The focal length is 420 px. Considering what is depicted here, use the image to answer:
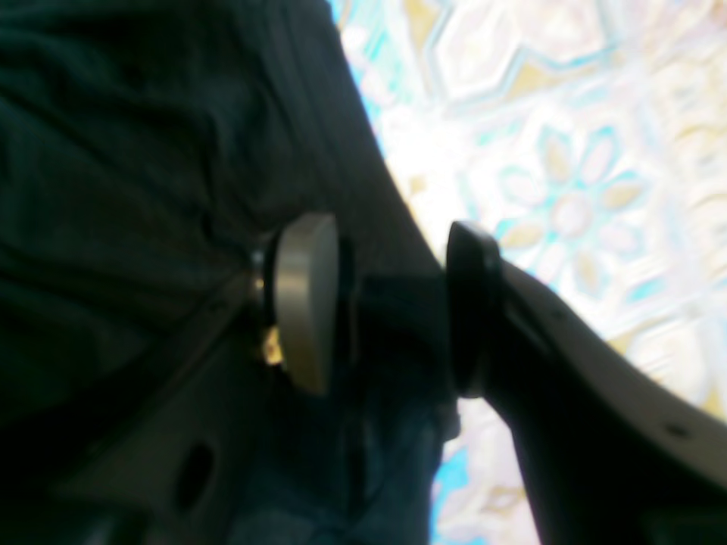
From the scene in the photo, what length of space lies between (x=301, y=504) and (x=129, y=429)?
93 mm

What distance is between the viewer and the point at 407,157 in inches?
5.87

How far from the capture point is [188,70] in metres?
0.133

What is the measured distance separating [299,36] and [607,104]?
11.6cm

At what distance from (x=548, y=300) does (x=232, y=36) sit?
0.124 meters

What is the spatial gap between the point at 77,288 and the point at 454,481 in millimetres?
138

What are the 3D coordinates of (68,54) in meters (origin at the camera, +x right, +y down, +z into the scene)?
(-0.090, -0.067, 0.131)

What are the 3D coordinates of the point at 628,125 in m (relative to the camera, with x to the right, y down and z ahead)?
(0.102, -0.057, 0.154)

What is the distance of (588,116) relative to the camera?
154 millimetres

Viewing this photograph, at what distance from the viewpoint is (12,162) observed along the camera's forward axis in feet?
0.424

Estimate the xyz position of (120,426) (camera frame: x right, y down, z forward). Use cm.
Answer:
(-3.2, 2.0, 5.6)

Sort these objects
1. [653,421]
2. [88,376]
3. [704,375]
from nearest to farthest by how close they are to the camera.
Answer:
1. [653,421]
2. [88,376]
3. [704,375]

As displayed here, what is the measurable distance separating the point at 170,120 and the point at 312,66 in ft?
0.157

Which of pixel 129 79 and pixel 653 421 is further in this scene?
pixel 129 79

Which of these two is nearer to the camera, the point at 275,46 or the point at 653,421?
the point at 653,421

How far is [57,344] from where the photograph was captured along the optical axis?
131mm

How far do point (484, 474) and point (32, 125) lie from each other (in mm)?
188

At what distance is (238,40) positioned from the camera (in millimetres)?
133

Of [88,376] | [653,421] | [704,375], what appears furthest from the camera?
[704,375]

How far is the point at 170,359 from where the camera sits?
0.071m

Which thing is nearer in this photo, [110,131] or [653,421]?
[653,421]

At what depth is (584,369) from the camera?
6.3cm

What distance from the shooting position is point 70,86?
13.2cm
